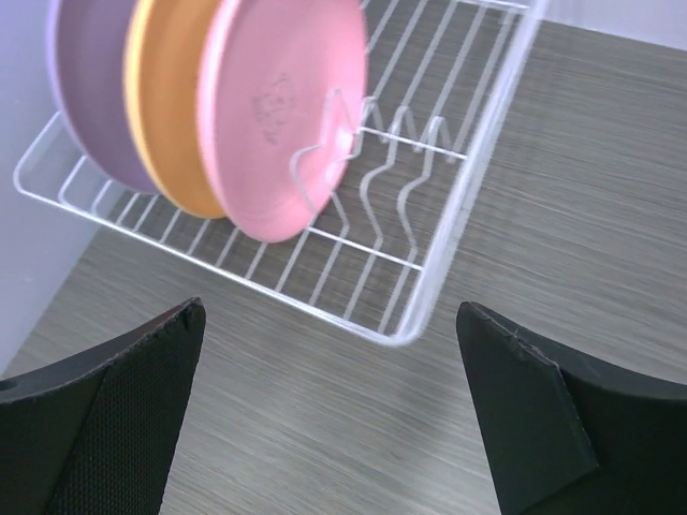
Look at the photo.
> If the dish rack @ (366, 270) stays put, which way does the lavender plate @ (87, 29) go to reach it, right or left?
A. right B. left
A. right
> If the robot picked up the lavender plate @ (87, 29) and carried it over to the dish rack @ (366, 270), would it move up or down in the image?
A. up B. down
B. down
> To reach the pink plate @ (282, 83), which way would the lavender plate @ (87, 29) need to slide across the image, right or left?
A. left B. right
B. right
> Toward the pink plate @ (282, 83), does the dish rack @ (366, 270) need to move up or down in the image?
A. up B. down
A. up
